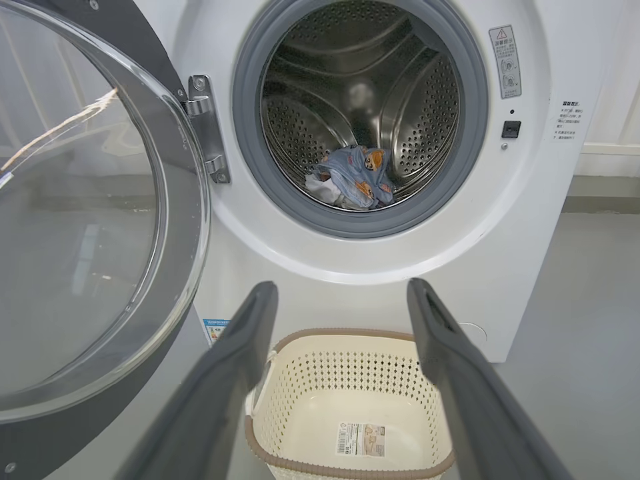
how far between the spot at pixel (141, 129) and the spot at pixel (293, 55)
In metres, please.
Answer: 0.409 metres
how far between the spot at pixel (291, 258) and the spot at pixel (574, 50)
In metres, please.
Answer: 0.442 metres
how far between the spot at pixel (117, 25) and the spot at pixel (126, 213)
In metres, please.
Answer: 0.155 metres
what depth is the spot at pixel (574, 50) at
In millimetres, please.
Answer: 310 millimetres
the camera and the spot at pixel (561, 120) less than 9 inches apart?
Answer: no
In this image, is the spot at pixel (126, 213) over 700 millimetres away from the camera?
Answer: no
